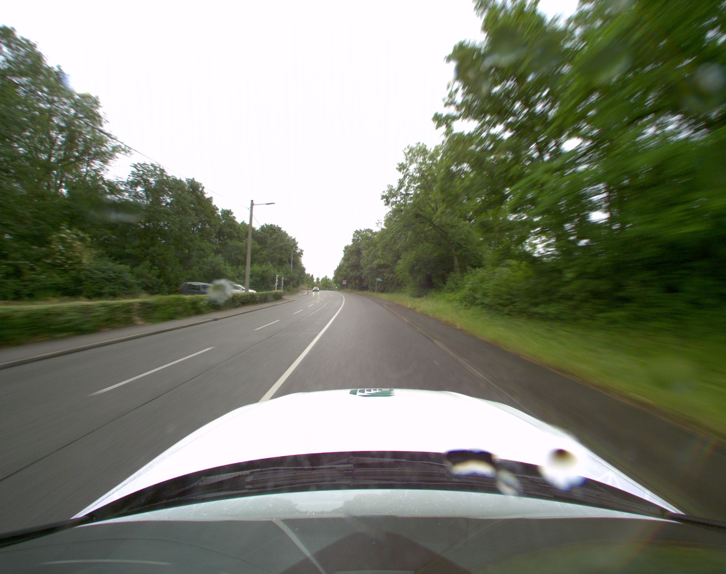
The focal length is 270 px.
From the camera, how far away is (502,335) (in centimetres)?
680

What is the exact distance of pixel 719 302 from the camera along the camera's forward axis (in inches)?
215

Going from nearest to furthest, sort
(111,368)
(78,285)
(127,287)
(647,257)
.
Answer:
(111,368), (647,257), (78,285), (127,287)

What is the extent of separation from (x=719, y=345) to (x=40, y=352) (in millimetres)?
13932

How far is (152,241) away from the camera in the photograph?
2927 cm

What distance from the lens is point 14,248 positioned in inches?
765

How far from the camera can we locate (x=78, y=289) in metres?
21.5

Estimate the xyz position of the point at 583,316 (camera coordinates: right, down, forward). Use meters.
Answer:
(6.20, 0.89, 7.85)

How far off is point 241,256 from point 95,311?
125 ft

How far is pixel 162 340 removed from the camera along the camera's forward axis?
8.01 meters

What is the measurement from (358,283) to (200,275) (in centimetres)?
4493

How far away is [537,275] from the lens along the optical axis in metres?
9.85

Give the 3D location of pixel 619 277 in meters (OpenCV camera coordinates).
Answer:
(6.43, -0.19, 6.95)

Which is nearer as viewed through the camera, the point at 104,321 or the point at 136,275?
the point at 104,321

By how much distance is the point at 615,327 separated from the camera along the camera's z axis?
685 centimetres

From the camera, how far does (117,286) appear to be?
2375cm

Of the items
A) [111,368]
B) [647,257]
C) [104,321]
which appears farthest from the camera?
[104,321]

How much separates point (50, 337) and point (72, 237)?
20.6m

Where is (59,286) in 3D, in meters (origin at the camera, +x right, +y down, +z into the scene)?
(-23.30, 0.11, 20.52)

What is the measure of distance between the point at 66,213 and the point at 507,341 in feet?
132

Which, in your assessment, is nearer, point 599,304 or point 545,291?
point 599,304

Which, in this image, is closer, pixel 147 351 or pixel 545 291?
pixel 147 351

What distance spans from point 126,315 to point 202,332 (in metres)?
3.23
